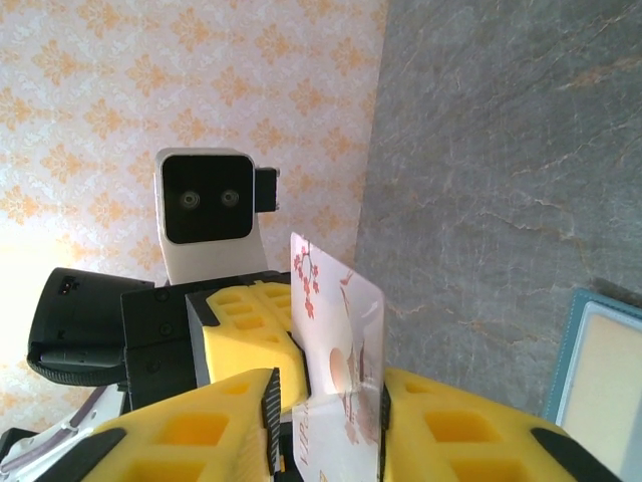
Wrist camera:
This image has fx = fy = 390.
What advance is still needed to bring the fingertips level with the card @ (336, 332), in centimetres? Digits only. 0.6
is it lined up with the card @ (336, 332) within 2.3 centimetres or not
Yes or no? Yes.
